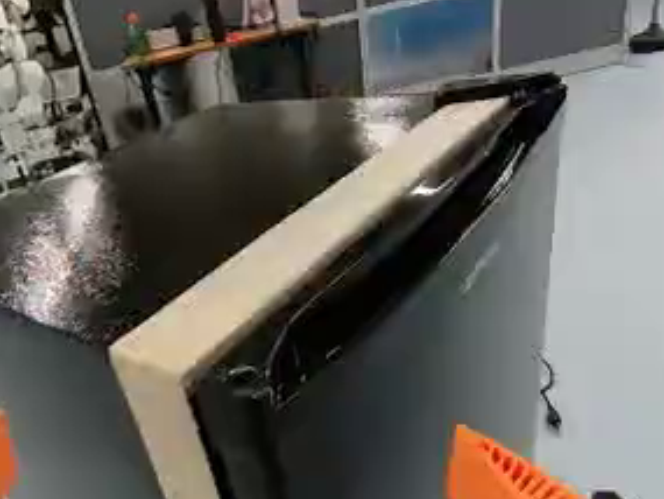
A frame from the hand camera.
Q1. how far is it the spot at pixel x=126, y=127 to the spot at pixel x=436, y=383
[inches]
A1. 137.0

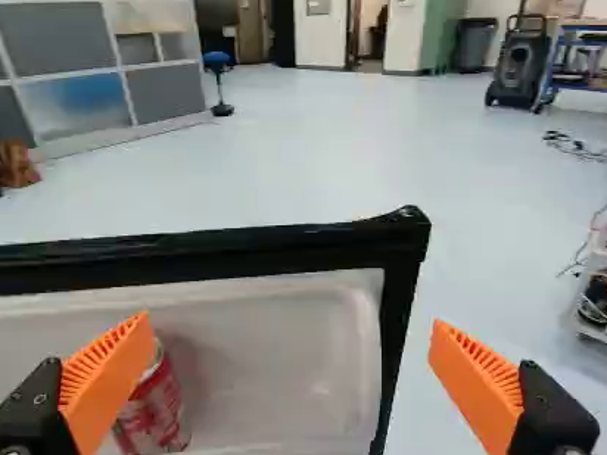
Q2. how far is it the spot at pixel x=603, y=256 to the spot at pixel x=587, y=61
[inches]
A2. 163.9

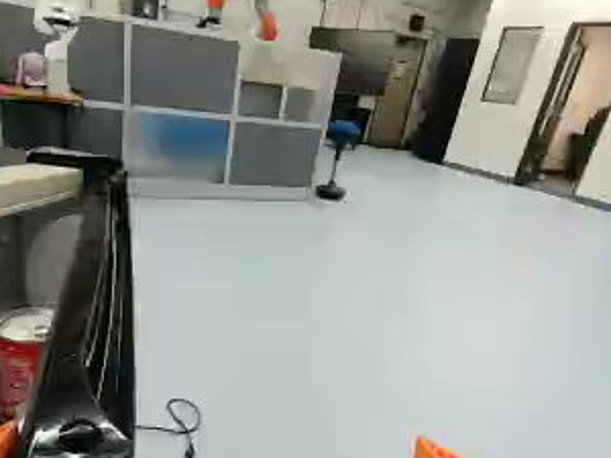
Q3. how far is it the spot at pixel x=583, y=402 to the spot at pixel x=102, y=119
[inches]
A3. 132.8

